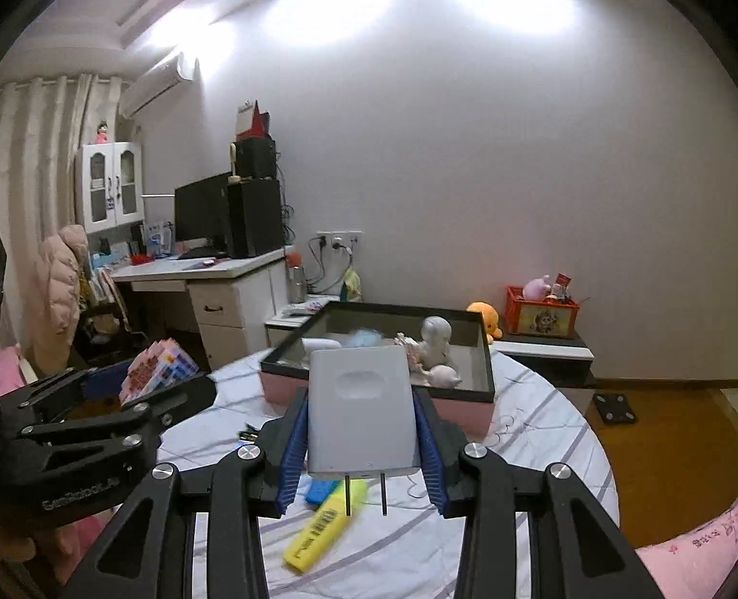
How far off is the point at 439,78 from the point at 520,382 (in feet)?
4.564

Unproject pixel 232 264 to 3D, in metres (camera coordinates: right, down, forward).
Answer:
(-0.582, -0.160, 1.178)

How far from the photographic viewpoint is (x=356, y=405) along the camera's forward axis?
0.098 meters

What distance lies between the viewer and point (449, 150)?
3.989 feet

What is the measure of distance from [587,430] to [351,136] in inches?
57.53

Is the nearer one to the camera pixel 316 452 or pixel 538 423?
pixel 316 452

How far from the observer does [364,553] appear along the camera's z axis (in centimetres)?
16.3

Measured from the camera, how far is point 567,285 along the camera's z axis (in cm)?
120.0

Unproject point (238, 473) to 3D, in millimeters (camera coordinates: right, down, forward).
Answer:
(-34, 45, 63)

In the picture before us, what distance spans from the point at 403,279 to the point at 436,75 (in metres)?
1.055

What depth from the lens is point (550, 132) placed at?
3.419 feet

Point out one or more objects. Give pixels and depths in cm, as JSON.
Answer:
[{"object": "white charger", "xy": [360, 410], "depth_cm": 9.7}, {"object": "white figurine", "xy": [436, 340], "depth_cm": 41.3}, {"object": "pink box", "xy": [462, 410], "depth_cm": 28.2}]

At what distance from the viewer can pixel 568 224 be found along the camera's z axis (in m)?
1.158

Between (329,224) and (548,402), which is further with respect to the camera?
(329,224)

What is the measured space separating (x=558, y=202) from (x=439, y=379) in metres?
1.277

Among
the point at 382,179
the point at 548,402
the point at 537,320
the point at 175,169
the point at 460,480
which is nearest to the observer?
the point at 460,480

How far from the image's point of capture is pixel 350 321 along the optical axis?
0.537m

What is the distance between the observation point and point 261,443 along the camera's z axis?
0.257ft
